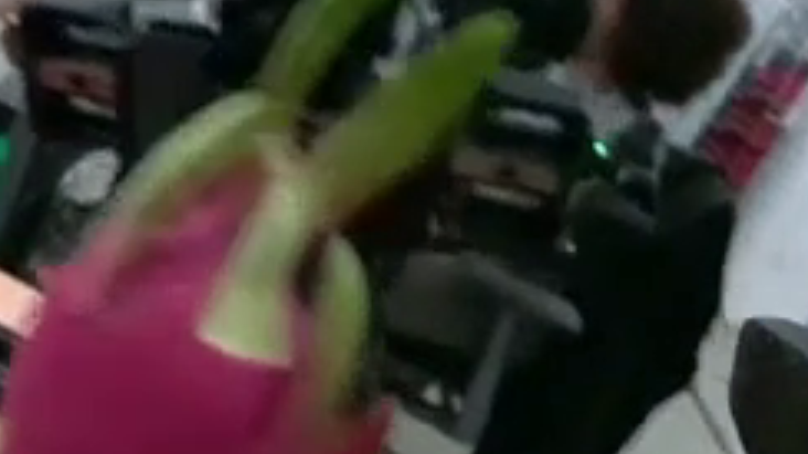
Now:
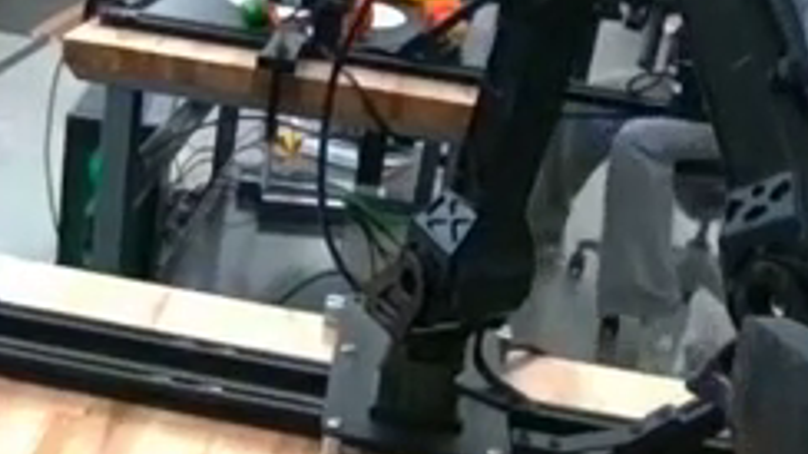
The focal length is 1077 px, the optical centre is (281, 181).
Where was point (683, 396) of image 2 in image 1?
out of view
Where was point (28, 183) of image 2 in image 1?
out of view
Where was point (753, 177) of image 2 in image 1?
moved
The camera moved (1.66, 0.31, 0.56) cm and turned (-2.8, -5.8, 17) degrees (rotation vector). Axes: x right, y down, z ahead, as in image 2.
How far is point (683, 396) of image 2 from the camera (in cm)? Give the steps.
Match in image 1: out of view, so can't triangulate
Depth by eye ≈ 81.5 cm
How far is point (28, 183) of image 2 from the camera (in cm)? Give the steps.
Match in image 1: out of view, so can't triangulate
Depth by eye ≈ 340.5 cm
